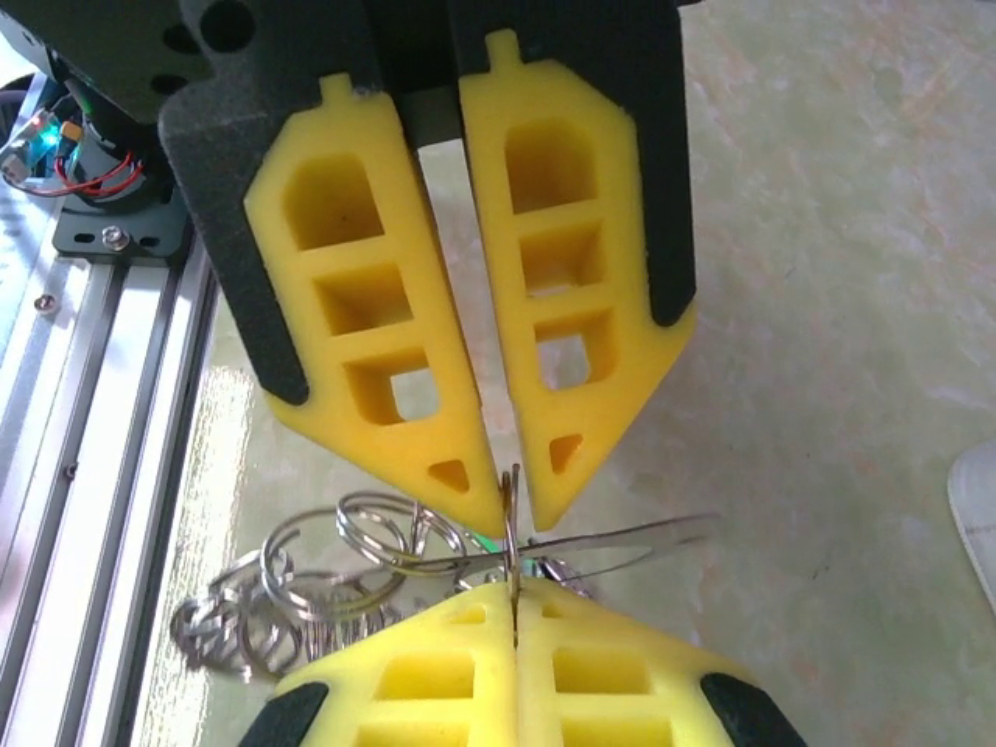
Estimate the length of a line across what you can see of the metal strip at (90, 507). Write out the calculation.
True size ≈ 3.0 cm
Edge pixels: (66, 502), (125, 516)
Size in pixels = sqrt((125 - 66)^2 + (516 - 502)^2) = 61 px
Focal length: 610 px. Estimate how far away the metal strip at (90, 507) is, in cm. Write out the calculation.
Distance from the camera = focal length * true size / size in pixels = 610 * 3.0 / 61 = 30.0 cm
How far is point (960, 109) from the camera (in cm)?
49.0
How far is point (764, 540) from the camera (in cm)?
32.8
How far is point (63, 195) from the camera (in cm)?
34.6
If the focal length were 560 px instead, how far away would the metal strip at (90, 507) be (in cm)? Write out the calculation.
Distance from the camera = focal length * true size / size in pixels = 560 * 3.0 / 61 = 27.5 cm
